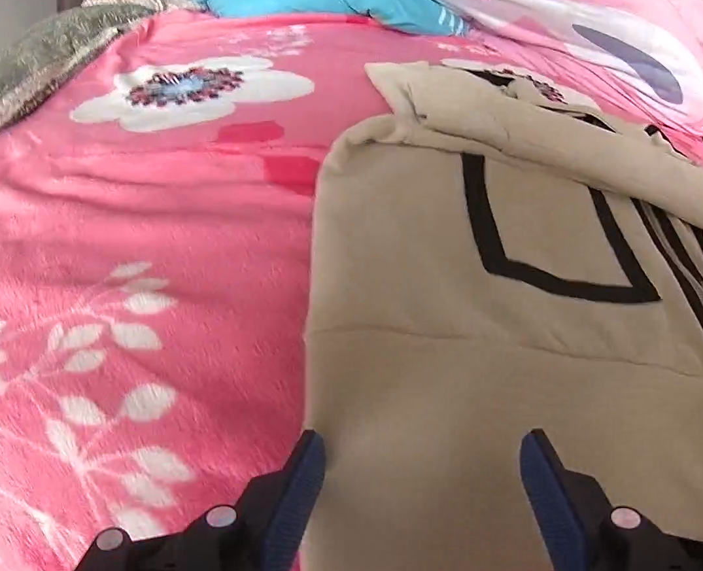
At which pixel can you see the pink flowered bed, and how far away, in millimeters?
[91, 268], 172 millimeters

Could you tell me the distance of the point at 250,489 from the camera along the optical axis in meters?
0.08

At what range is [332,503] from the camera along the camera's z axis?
111mm

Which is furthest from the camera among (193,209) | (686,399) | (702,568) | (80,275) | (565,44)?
(565,44)

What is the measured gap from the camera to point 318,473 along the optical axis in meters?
0.10

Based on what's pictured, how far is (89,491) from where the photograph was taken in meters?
0.11

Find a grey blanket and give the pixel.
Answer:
(19, 72)

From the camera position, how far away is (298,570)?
0.10 m

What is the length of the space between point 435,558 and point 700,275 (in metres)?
0.28

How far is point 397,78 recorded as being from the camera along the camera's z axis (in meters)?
0.35

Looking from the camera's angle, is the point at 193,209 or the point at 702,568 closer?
the point at 702,568

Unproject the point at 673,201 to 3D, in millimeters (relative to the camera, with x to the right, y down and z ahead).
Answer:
(279, -88, 268)

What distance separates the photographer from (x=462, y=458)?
12.1cm

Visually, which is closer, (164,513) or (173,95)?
(164,513)

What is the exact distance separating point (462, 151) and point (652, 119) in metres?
0.64

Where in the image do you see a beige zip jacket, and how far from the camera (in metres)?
(483, 320), 0.161 metres

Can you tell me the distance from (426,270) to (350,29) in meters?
0.59

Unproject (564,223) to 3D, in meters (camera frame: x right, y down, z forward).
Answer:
(0.135, -0.044, 0.232)

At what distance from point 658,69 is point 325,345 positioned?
2.442 feet

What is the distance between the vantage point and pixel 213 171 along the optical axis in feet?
0.78
